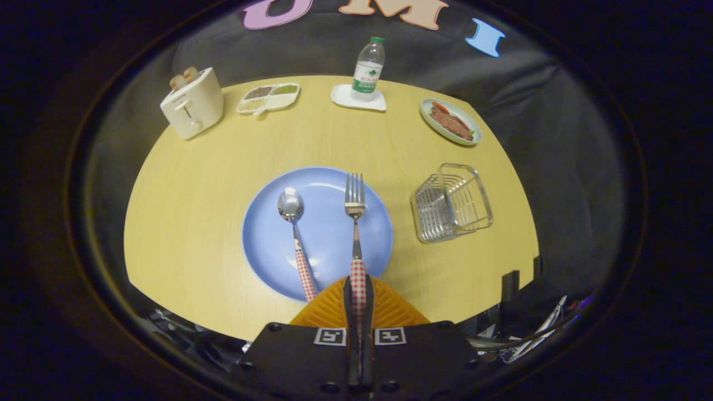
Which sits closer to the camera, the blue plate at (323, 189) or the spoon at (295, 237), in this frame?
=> spoon
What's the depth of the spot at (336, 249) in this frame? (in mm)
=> 245
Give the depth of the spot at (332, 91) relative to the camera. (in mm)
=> 409
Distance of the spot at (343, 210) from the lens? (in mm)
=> 272
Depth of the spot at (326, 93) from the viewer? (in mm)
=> 411
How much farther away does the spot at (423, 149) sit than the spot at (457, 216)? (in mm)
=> 81
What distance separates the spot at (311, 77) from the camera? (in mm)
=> 450
